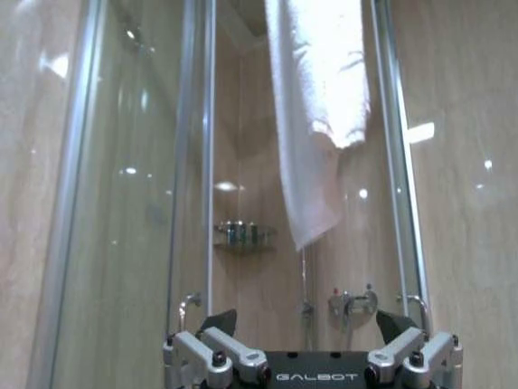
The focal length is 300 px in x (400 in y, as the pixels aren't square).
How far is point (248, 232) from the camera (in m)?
1.420
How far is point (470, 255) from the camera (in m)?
1.076
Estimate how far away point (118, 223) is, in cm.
78.3
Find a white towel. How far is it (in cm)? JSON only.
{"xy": [316, 35], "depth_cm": 55.2}
